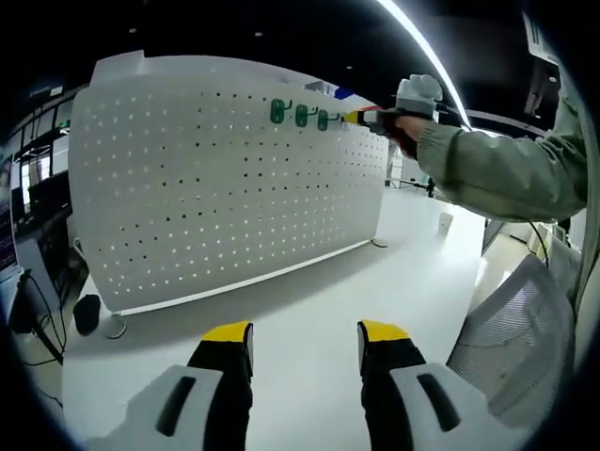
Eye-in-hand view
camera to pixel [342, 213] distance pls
Approx. 18.6 inches
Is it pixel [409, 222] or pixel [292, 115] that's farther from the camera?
Pixel [409, 222]
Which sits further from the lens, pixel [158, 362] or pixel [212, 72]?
Pixel [212, 72]
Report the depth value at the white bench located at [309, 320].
Approx. 11.3 inches
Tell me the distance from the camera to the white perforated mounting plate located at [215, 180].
Approx. 10.8 inches
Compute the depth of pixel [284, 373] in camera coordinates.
Approx. 7.7 inches
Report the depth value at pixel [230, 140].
Approx. 10.5 inches
